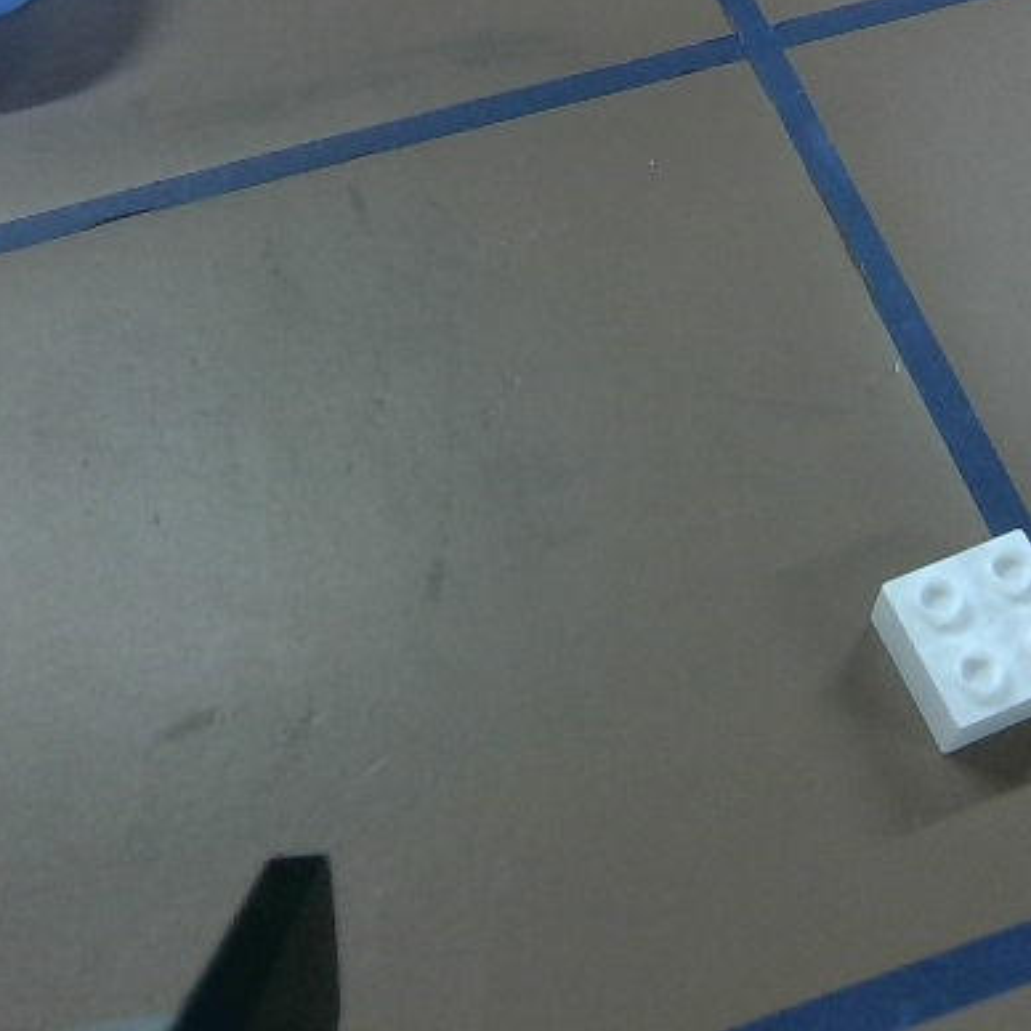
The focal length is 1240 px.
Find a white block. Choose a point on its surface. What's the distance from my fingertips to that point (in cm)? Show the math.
Where the fingertips would meet: at (702, 880), depth ≈ 16.0 cm
White block: at (987, 641), depth ≈ 24.0 cm
Ahead = object depth − fingertip depth = 24.0 − 16.0 = 8.0 cm
Right of the fingertips ≈ 6.1 cm
Down from the fingertips ≈ -1.8 cm
Distance = √(ahead² + right² + down²) = √(8.0² + 6.1² + (-1.8)²) = 10.2 cm
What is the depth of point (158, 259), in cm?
31.8
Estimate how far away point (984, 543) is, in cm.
24.9
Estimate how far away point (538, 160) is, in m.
0.33
